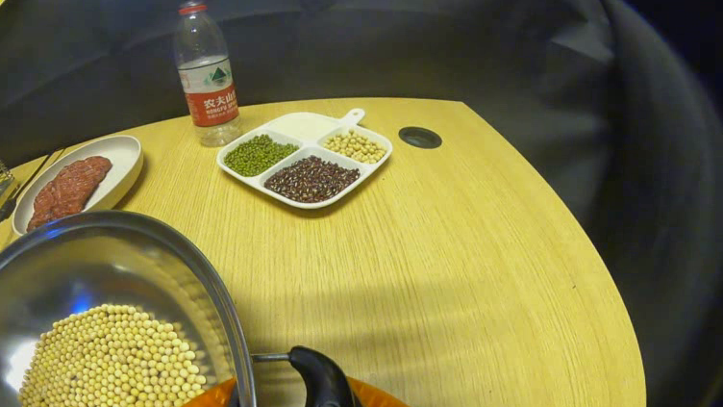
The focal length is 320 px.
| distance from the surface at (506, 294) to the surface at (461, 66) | 17.7 inches |
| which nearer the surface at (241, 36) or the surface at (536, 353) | The surface at (536, 353) |
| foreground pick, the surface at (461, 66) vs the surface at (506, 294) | The surface at (506, 294) |
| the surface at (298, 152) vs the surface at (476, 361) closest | The surface at (476, 361) |
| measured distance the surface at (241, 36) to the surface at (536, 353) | 21.6 inches |
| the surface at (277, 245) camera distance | 9.4 inches |
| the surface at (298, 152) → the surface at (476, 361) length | 10.6 inches |
